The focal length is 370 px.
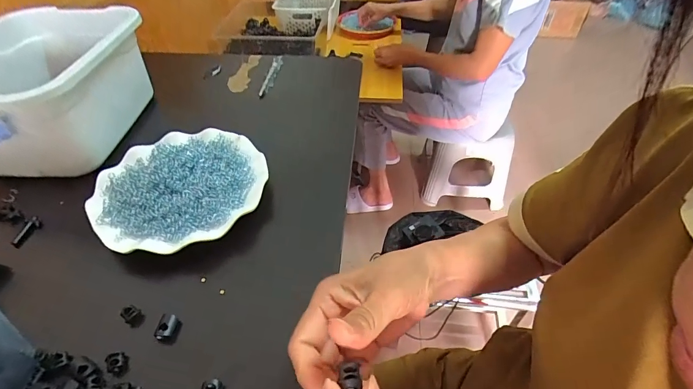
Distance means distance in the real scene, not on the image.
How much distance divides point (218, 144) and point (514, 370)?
40.9cm

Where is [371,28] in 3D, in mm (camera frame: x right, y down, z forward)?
(81, -544, 1204)

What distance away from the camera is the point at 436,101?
1.115 metres

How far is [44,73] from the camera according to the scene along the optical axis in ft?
1.759

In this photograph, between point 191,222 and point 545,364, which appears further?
point 191,222

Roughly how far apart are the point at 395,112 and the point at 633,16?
1863 mm

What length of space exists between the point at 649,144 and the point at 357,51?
40.08 inches

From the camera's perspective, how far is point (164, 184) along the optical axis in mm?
384

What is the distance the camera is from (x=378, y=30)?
3.961ft

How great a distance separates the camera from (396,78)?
1.111 metres

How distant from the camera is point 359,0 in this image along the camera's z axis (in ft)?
4.670

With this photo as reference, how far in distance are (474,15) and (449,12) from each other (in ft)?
1.069

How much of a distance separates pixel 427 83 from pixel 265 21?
0.536m

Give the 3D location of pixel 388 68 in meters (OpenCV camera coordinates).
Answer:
(0.123, -0.369, 1.075)

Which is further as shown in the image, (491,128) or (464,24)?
(491,128)

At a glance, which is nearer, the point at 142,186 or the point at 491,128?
the point at 142,186

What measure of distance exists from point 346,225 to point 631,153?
3.525 ft

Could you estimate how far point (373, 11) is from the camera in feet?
3.949

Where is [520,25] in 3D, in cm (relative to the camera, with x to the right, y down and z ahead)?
(39.7, -38.6, 83.9)

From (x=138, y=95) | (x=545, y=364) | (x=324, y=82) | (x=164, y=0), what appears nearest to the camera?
(x=545, y=364)

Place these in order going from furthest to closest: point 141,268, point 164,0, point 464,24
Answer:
1. point 464,24
2. point 164,0
3. point 141,268

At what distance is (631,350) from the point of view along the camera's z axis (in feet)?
0.694

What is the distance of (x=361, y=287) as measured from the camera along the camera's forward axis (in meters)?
0.263
